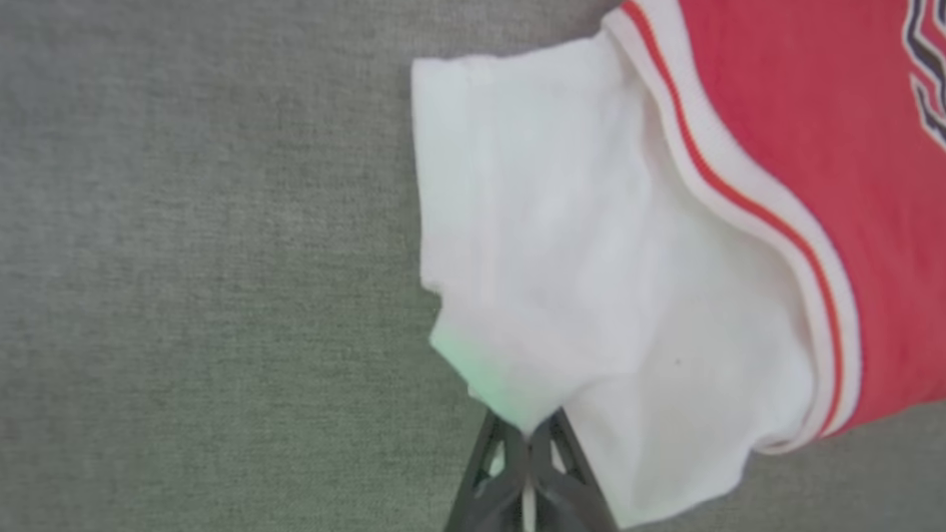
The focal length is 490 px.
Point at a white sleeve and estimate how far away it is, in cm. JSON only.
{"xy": [623, 315], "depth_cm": 12.5}
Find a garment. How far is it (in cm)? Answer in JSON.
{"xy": [898, 141], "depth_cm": 14.6}
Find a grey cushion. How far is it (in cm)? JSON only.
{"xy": [186, 417], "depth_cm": 12.2}
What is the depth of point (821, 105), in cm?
13.9
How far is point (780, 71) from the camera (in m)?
0.14
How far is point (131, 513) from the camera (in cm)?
12.2
